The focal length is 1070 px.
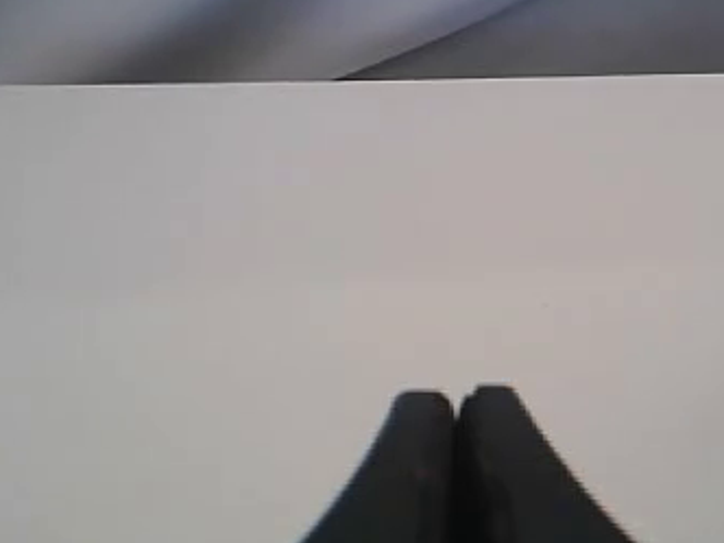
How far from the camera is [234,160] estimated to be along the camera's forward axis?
2.003 feet

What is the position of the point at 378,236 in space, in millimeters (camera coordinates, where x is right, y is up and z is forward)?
(8, 17, 533)

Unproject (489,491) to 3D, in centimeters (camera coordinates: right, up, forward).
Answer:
(1.1, -1.9, 9.3)

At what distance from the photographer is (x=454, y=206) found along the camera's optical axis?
557mm

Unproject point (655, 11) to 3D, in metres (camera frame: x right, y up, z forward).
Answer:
(0.274, 0.242, 0.978)

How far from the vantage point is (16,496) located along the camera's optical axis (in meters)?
0.397

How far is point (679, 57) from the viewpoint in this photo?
3.291 feet

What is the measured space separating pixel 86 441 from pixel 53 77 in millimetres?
648

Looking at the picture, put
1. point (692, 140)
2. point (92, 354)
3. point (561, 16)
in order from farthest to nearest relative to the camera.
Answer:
1. point (561, 16)
2. point (692, 140)
3. point (92, 354)

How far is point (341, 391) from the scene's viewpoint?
1.428ft

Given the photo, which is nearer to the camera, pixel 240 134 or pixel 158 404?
pixel 158 404

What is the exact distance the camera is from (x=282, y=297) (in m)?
0.493

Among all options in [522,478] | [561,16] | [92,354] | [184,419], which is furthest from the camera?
[561,16]

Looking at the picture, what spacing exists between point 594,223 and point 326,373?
0.572 ft

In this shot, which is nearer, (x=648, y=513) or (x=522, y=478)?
(x=522, y=478)

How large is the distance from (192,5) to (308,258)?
510 mm

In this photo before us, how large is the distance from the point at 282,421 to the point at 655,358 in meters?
0.156

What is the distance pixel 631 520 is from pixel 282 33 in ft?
2.296

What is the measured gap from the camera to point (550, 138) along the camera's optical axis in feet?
2.033

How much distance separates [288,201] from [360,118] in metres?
0.107

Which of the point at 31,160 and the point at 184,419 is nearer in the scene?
the point at 184,419

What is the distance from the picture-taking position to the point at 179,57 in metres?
0.986

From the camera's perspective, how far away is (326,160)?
1.989ft
